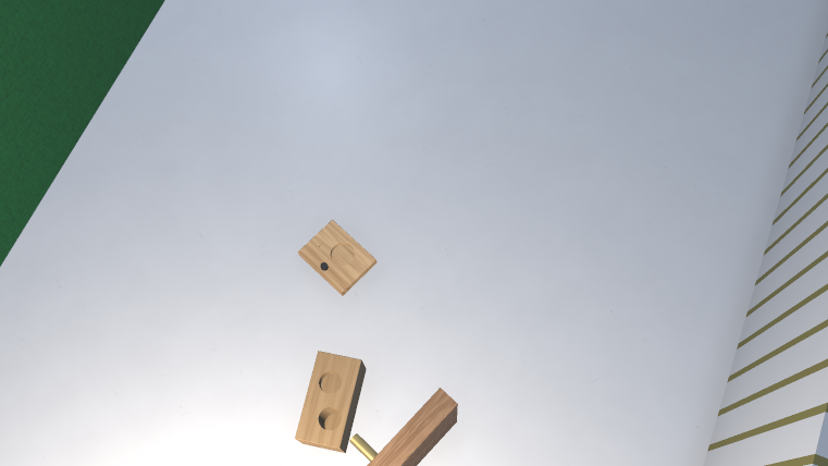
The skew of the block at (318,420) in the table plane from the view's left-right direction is 77°.
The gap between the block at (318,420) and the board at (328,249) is 9.2 cm.
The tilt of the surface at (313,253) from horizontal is 1°.
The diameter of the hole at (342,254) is 3.4 cm.
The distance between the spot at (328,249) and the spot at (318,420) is 24.6 cm.
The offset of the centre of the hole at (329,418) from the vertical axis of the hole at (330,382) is 4.5 cm.
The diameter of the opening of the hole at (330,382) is 2.9 cm.
